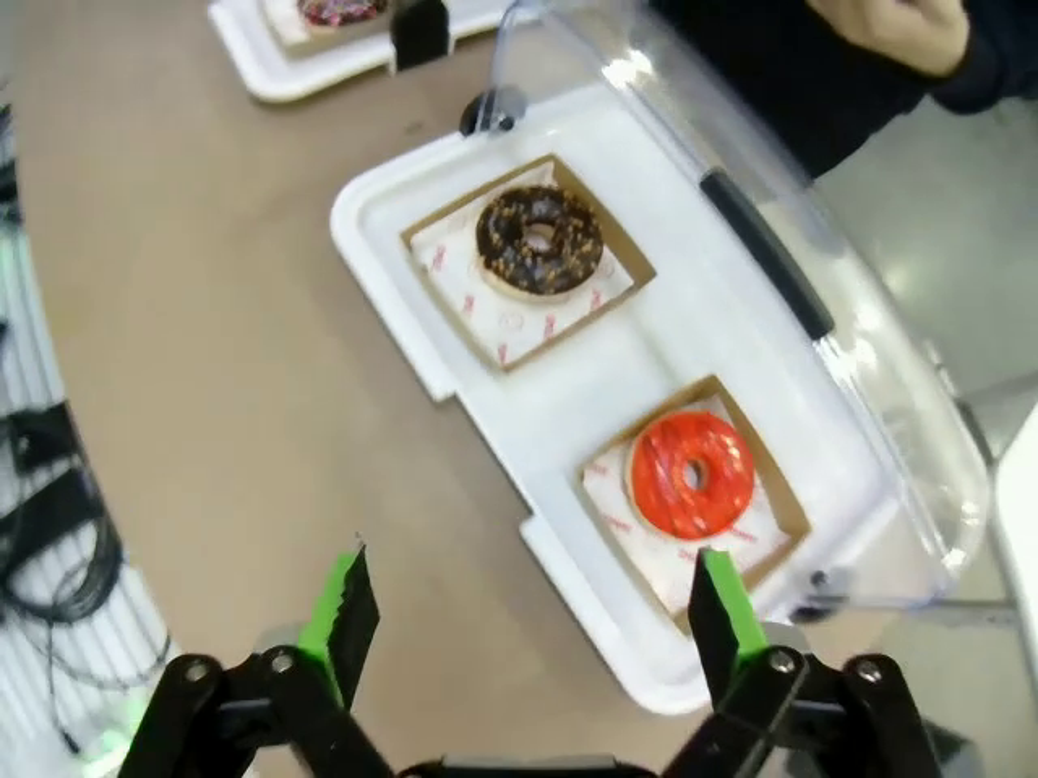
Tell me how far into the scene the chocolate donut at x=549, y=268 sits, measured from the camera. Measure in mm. 402
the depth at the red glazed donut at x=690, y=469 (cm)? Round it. 40
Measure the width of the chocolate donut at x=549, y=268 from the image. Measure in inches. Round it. 4
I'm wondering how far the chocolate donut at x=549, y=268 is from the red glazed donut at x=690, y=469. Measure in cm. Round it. 17
